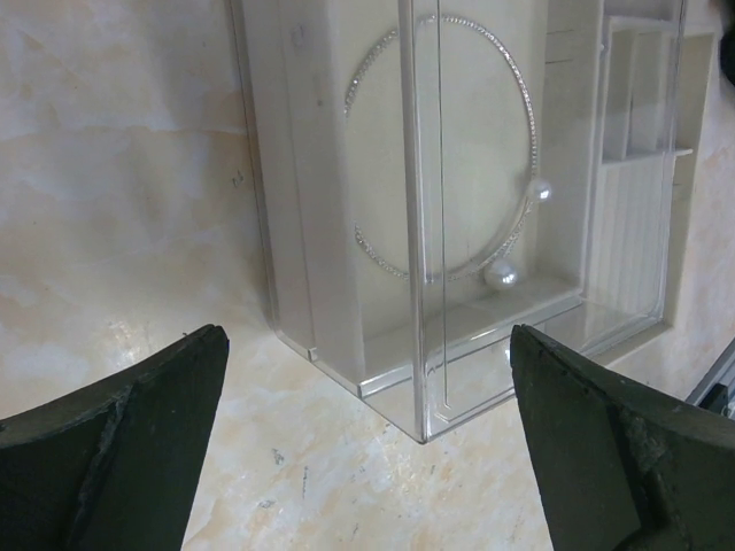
- farther from viewpoint the point at (575, 436) vs the point at (84, 116): The point at (84, 116).
- the point at (40, 304) depth value: 7 in.
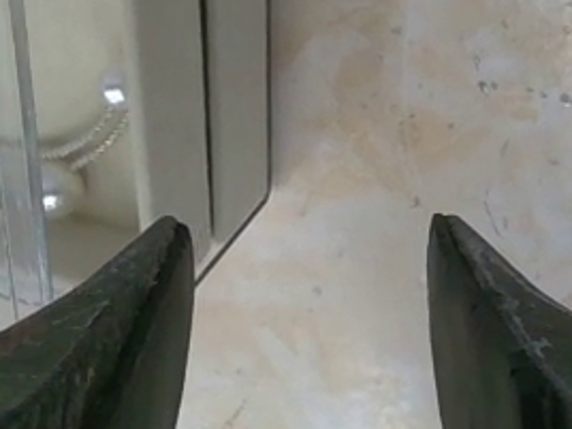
- the point at (348, 116) depth value: 10 in.
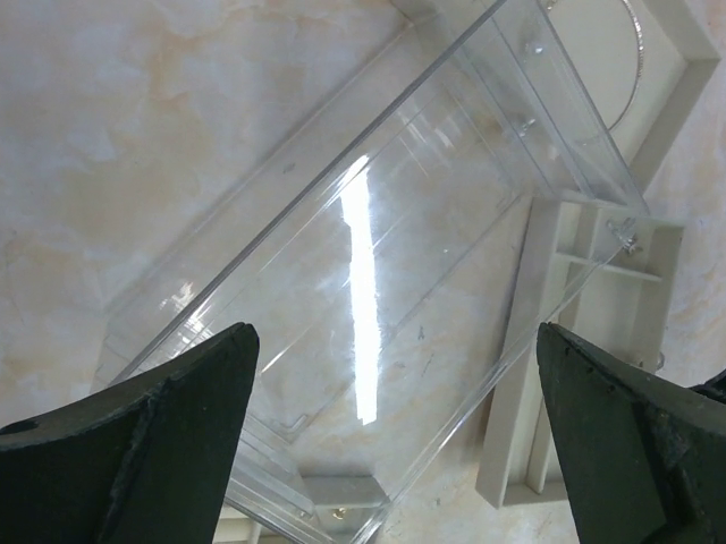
- the point at (562, 206) depth value: 12 in.
